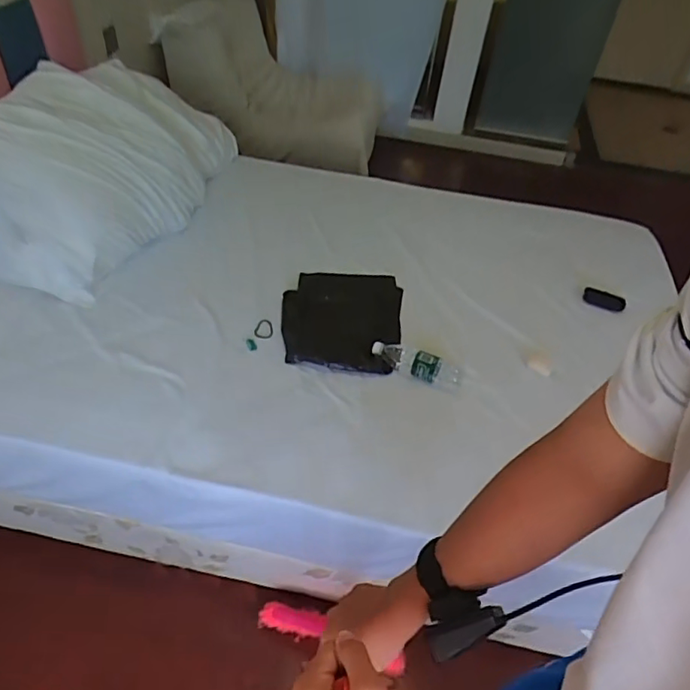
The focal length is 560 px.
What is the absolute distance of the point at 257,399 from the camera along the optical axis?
1294 mm

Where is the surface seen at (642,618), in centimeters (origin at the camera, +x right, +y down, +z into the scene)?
(17.0, 15.7, 32.2)

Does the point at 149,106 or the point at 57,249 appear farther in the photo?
the point at 149,106

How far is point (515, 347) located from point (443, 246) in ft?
1.27

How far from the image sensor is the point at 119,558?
1.42m

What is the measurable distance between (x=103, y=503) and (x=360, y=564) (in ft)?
1.93

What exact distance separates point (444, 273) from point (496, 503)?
1.21 metres

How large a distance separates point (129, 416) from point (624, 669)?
109.6 cm

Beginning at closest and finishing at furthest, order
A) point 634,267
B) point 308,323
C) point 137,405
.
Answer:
point 137,405, point 308,323, point 634,267

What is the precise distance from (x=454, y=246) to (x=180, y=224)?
2.559 ft

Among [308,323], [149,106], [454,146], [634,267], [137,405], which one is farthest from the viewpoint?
[454,146]

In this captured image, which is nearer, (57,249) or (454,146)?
(57,249)

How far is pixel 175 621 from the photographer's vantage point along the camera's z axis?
4.435 ft

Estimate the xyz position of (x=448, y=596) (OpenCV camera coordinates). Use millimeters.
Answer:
(94, 229, 511)

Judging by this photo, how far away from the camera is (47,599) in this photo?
4.395ft

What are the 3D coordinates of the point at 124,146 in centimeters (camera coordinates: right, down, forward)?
(-54.2, -48.9, 138.1)

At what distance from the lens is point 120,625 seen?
1332mm

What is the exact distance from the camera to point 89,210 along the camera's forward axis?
132.3 centimetres

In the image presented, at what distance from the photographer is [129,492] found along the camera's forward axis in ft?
3.92

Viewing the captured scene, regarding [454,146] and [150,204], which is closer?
[150,204]

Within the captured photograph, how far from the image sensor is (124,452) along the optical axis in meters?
1.19

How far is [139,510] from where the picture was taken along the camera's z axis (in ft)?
4.08

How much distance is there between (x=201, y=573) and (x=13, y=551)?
471mm
